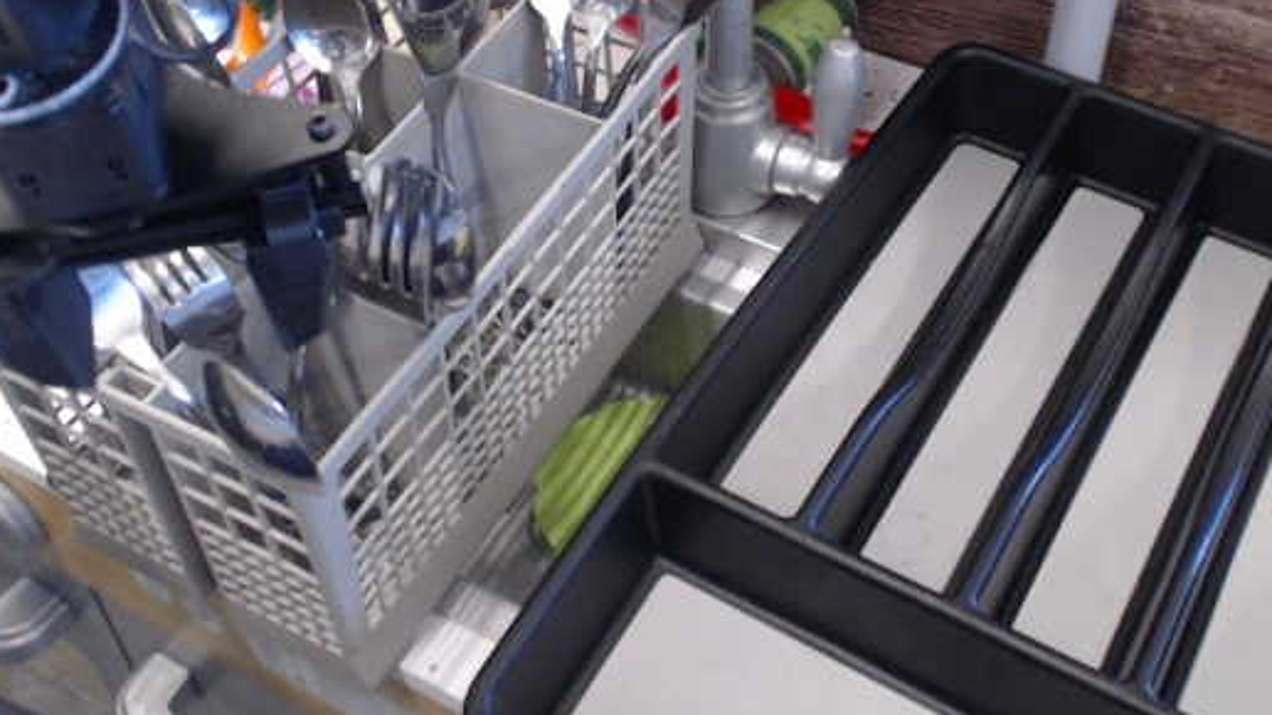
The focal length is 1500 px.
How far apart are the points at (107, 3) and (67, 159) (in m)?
0.03
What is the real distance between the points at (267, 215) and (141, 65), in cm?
4.0
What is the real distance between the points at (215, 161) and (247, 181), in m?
0.008
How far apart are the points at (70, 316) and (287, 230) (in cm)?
7.3
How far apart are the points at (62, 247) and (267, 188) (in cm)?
4.5
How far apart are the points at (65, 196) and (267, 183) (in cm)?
4.0
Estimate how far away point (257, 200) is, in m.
0.32
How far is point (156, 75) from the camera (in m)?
0.31
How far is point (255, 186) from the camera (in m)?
0.32
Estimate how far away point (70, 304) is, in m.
0.35
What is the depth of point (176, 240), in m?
0.32
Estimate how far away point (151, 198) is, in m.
0.30
